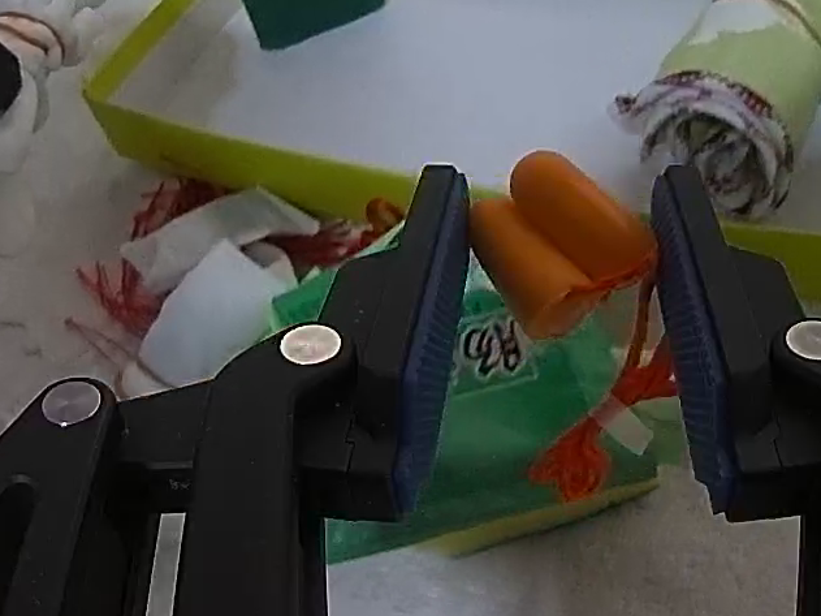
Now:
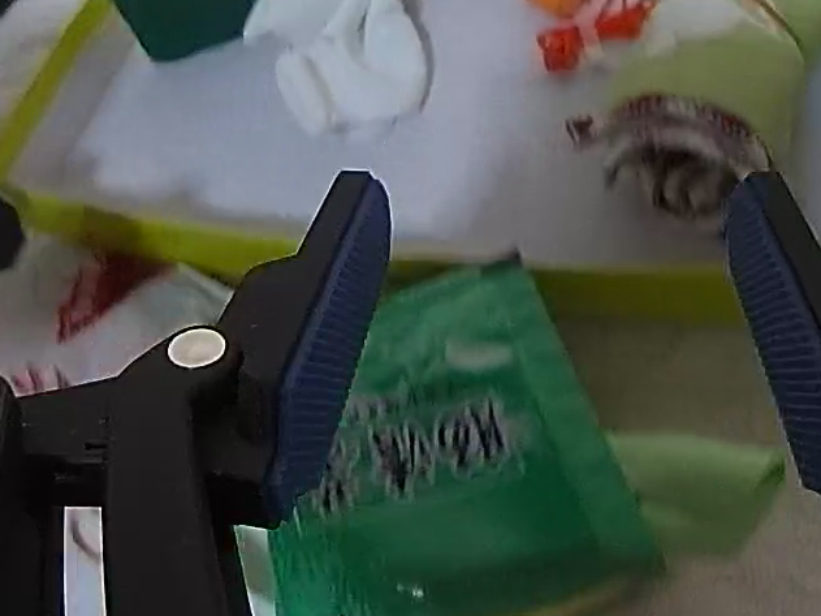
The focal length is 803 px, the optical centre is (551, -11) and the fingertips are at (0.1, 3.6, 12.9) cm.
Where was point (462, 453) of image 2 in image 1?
[484, 360]
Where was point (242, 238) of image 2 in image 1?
[313, 166]
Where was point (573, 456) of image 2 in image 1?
[582, 366]
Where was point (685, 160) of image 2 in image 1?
[714, 137]
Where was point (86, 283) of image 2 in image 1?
[164, 198]
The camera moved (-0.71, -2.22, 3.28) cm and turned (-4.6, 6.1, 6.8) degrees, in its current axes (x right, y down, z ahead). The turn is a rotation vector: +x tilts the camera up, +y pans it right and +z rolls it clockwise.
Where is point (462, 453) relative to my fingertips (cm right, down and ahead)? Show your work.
Same point in image 1: (484, 360)
Lens distortion: too large to triangulate
Estimated depth ≈ 12.5 cm
Right of the camera ≈ -1.6 cm
Down from the camera ≈ 8.2 cm
Offset = (right, down, depth) - fingertips = (-1.6, 8.2, 12.5) - (0.1, 3.6, 12.9) = (-1.7, 4.6, -0.4) cm
Is that point where the fingertips would close? no
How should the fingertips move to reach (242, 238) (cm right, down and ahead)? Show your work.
Same point in image 1: (313, 166)
Lens distortion: too large to triangulate
Estimated depth ≈ 17.6 cm
Right of the camera ≈ -7.4 cm
Down from the camera ≈ 6.0 cm
Offset = (right, down, depth) - fingertips = (-7.4, 6.0, 17.6) - (0.1, 3.6, 12.9) = (-7.5, 2.4, 4.7) cm
Is that point where the fingertips would close? no
